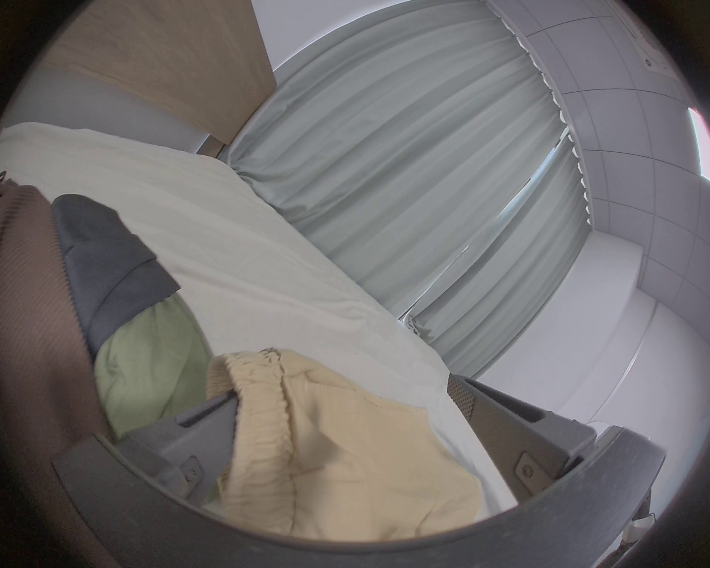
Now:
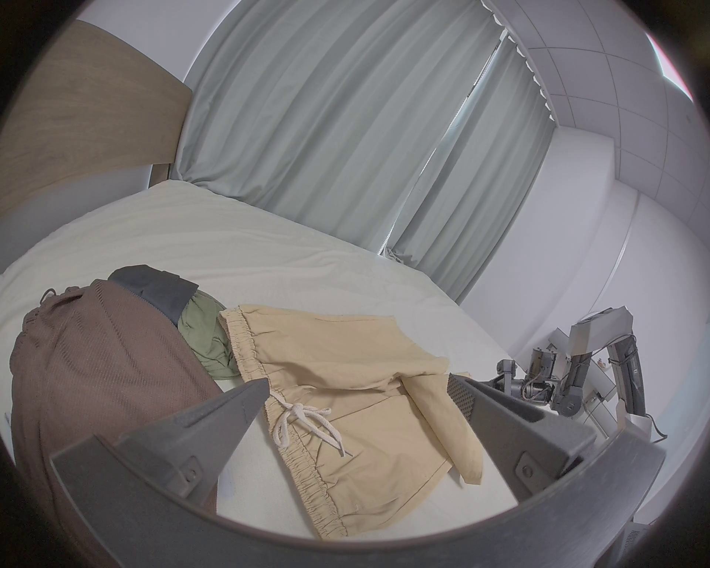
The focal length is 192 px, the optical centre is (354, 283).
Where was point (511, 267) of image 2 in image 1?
[523, 365]
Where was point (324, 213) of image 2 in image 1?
[358, 259]
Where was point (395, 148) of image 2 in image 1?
[449, 217]
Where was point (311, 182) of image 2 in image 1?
[358, 224]
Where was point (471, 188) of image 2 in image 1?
[506, 276]
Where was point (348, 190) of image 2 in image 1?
[391, 244]
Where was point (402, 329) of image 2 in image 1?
[432, 426]
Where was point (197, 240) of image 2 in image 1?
[215, 225]
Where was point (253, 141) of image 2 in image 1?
[316, 159]
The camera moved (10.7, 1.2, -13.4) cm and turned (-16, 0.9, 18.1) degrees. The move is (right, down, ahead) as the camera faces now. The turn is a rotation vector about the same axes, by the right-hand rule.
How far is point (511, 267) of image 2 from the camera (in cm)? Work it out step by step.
Match in image 1: (523, 365)
Lens distortion: too large to triangulate
Depth ≈ 171.3 cm
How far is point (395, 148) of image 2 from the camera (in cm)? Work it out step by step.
Match in image 1: (449, 217)
Lens distortion: too large to triangulate
Depth ≈ 103.8 cm
